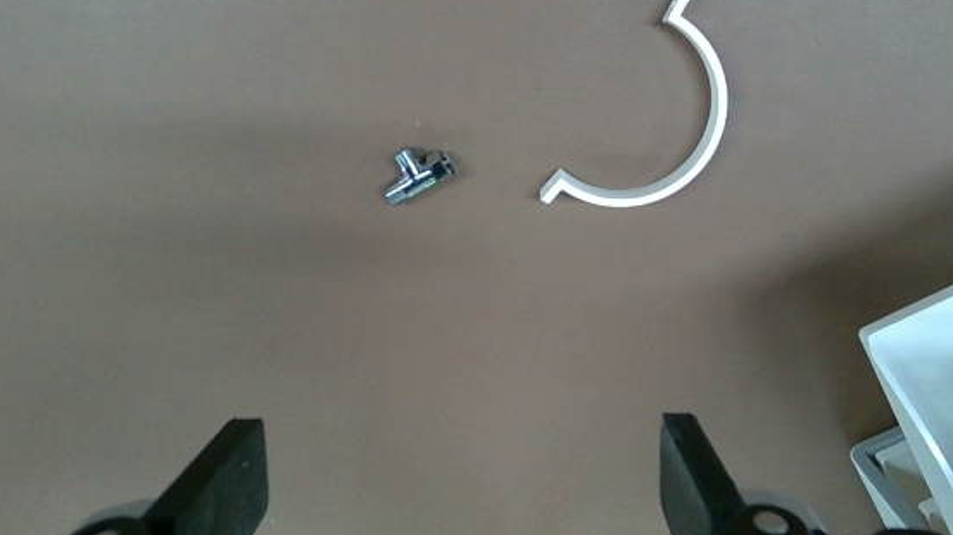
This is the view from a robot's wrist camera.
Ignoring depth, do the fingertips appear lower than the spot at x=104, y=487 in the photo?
no
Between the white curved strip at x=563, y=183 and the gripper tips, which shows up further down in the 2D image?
the gripper tips
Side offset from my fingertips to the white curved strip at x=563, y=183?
right: 52 millimetres
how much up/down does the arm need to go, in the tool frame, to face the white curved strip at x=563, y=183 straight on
up: 26 millimetres
